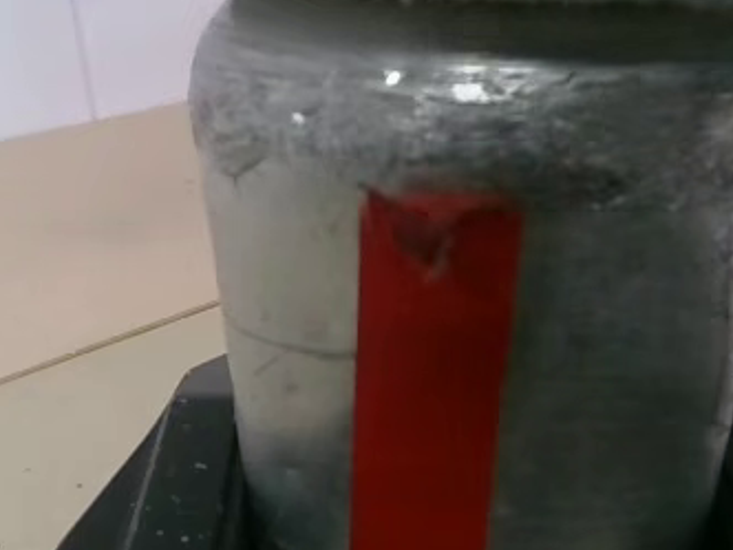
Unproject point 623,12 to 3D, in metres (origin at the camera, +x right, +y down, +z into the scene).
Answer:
(0.017, -0.017, 0.058)

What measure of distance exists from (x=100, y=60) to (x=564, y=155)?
0.721m

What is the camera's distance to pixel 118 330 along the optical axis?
332 mm

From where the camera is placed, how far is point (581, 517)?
60 mm

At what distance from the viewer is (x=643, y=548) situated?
6.3 cm

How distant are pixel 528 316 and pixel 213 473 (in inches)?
1.13

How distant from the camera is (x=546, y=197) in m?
0.055

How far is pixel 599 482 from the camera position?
59 millimetres

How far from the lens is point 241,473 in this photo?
70 millimetres

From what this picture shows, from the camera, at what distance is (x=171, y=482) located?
6.7 cm

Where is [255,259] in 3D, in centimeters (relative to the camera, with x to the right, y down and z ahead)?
(-0.8, -0.1, 6.1)

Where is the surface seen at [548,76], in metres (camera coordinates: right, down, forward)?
(0.012, -0.013, 0.055)

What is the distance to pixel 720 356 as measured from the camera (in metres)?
0.061

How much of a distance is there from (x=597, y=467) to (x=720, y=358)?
0.012m

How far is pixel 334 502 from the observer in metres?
0.063

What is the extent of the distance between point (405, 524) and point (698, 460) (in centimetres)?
2.3
